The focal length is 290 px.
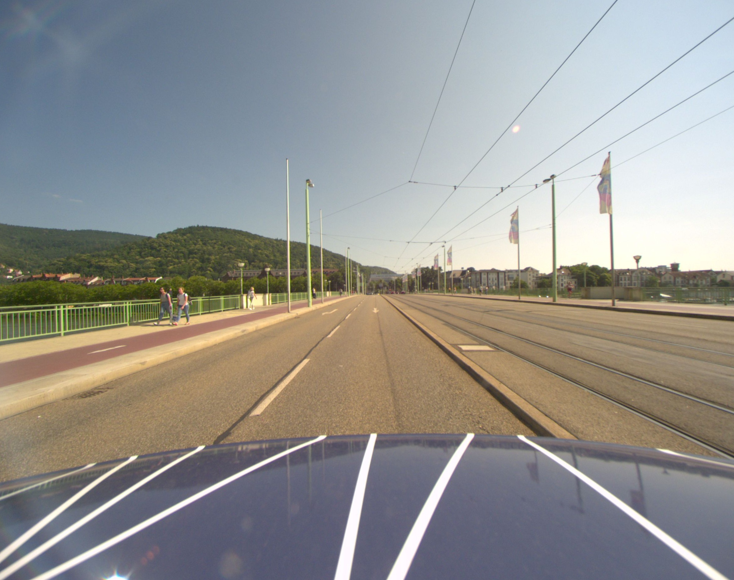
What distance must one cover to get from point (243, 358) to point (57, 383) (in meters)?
3.23

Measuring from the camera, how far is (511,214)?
98.1 ft

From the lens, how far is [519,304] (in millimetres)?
24777

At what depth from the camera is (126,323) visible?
39.2 feet

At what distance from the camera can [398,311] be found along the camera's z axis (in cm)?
1952

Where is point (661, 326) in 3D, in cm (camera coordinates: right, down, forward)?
(1144, 140, 1086)

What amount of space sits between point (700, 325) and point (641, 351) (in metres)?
8.12

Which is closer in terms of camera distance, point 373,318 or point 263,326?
point 263,326

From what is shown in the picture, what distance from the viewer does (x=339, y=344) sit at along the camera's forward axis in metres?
8.76

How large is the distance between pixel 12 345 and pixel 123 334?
263 cm

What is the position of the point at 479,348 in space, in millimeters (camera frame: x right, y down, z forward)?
(2894, 1489, 7269)

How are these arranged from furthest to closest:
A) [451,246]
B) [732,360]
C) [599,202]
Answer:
[451,246]
[599,202]
[732,360]

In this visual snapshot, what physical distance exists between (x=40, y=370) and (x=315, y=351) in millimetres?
5601

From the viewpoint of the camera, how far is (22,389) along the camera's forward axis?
16.1 ft

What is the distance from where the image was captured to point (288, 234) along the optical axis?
18.5m

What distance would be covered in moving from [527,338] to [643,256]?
816 inches

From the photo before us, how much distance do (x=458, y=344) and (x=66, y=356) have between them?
10044 mm

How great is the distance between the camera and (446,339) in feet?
27.9

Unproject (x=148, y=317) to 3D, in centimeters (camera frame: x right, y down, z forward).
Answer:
(-977, 123, 1311)

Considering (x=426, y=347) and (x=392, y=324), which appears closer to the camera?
(x=426, y=347)

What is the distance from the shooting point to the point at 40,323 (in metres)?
8.95

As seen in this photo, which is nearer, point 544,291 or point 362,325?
point 362,325

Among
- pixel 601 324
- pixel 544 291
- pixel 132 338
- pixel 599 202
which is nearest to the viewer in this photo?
pixel 132 338
